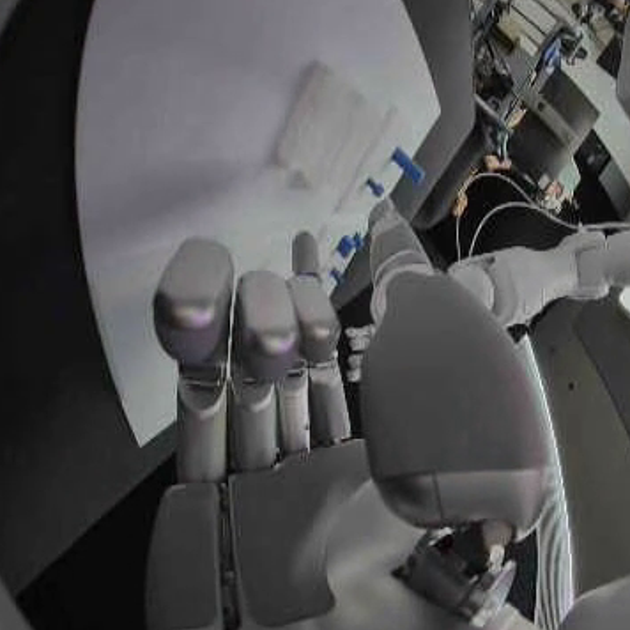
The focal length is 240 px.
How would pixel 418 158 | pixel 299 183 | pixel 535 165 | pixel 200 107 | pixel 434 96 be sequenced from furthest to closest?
pixel 535 165 > pixel 418 158 > pixel 434 96 > pixel 299 183 > pixel 200 107

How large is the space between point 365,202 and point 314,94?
177mm

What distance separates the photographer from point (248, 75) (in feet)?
0.282

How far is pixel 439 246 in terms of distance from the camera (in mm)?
2558

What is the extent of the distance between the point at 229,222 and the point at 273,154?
0.142ft

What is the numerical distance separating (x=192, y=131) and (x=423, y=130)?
0.970 ft

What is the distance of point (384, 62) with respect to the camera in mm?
130

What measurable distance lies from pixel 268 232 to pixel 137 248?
9.8 centimetres

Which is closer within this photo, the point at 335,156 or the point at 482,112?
the point at 335,156

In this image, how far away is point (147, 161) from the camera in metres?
0.081

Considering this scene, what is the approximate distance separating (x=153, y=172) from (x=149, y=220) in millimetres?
21

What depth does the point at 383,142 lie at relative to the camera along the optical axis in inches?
8.21

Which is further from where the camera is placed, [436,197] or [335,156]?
[436,197]

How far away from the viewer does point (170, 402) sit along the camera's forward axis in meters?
0.220

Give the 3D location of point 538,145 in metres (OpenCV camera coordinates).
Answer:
(1.125, -0.704, 0.743)

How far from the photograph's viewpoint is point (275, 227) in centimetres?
18.3

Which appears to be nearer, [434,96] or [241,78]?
[241,78]

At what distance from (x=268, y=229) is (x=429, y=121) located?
253 mm

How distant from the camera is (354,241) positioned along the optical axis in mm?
321

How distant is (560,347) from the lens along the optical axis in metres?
1.688

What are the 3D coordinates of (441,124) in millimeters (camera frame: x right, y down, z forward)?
(202, -254, 307)

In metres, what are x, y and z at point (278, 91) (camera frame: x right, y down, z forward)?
(-0.022, -0.092, 0.103)

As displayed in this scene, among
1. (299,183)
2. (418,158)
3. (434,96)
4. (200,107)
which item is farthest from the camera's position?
(418,158)
